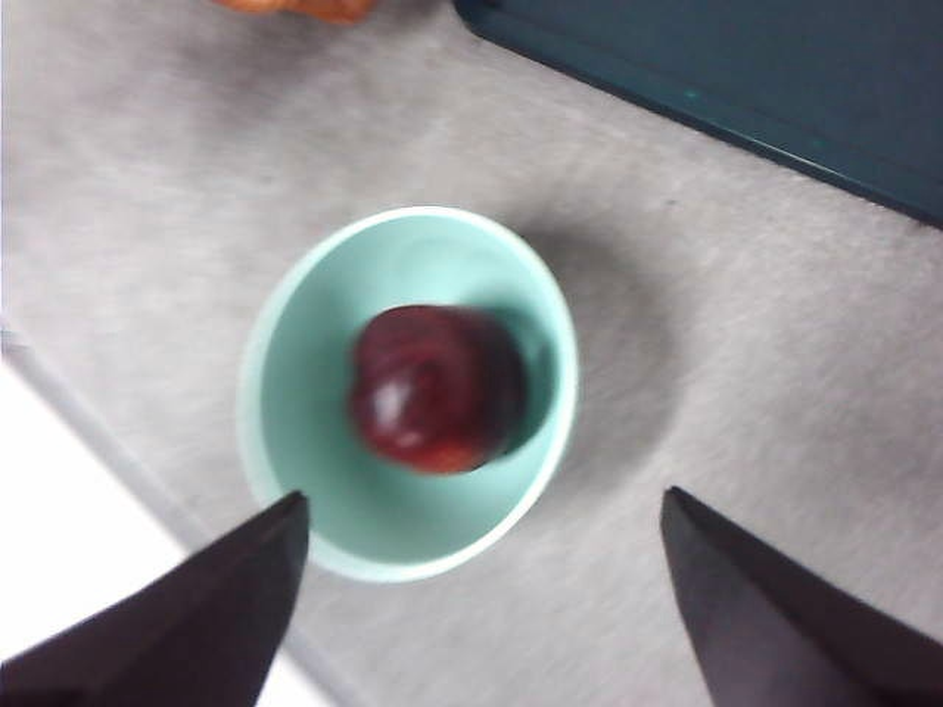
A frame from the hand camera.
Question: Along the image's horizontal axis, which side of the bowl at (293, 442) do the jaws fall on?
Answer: Right

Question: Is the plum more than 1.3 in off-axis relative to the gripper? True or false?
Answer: False

